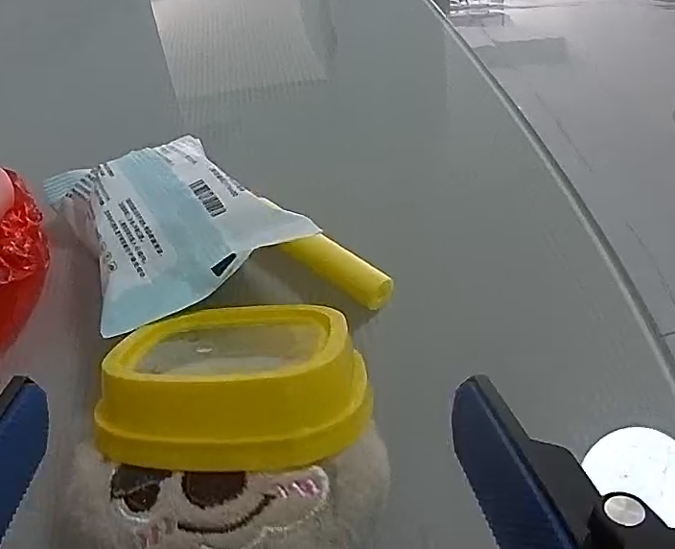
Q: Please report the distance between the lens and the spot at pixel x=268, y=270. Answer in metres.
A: It's 0.22 m away.
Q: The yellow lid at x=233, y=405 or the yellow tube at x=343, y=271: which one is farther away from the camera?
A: The farther one is the yellow tube.
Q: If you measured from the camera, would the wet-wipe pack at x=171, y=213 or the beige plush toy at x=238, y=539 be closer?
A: The beige plush toy, it seems.
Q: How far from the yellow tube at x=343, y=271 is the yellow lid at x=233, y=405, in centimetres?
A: They're about 9 cm apart.
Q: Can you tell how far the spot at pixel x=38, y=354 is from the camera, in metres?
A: About 0.20 m.
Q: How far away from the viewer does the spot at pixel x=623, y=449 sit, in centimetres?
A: That's 16 cm.
